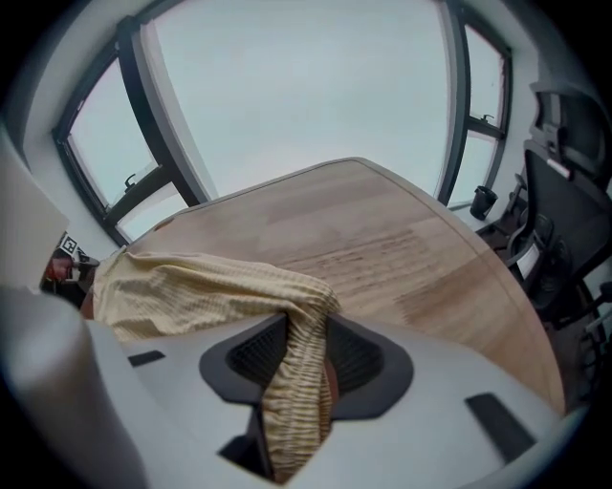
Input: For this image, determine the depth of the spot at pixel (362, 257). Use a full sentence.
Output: From the viewpoint of this photo, the spot at pixel (362, 257) is 14.7 centimetres away.
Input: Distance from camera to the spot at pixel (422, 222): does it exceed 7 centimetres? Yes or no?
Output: yes
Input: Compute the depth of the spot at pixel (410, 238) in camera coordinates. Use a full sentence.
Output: The spot at pixel (410, 238) is at a depth of 14.9 centimetres.
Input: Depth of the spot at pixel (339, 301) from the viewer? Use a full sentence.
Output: The camera is separated from the spot at pixel (339, 301) by 12.0 centimetres.
